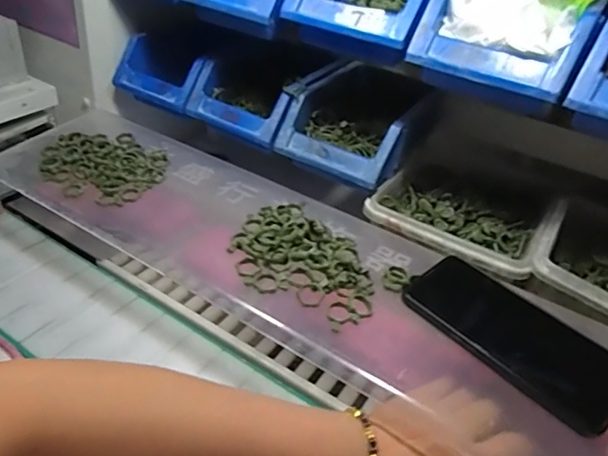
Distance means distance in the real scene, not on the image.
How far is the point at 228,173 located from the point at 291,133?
0.265 ft

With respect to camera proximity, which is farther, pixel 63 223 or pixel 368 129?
pixel 63 223

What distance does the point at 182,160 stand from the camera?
561 millimetres

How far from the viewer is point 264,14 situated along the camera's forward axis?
0.490 m

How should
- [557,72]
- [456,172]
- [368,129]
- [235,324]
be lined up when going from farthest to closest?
[456,172] → [368,129] → [235,324] → [557,72]

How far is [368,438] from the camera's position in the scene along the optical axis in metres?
0.350

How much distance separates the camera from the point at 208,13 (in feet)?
1.725

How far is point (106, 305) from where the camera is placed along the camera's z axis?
49.5 centimetres

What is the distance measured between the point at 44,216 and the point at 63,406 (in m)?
0.463

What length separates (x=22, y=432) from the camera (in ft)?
0.746

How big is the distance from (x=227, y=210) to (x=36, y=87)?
30.8cm

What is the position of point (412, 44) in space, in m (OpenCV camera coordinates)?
(0.090, -0.152, 0.434)

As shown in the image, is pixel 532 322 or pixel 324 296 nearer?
pixel 324 296

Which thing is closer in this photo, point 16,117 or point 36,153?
point 36,153

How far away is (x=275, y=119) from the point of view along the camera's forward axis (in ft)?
1.815

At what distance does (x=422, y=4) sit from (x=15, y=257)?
1.548ft

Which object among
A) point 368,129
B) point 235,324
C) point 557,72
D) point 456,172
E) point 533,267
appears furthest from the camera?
point 456,172

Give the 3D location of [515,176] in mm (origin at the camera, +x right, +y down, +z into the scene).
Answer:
(245, -60, 611)

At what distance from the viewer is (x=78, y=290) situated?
0.504 m

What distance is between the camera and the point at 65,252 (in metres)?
0.555

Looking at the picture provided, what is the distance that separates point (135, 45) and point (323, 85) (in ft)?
0.810

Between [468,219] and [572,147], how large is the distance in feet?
0.456

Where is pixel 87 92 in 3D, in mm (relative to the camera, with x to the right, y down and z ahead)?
(-292, -183, 671)
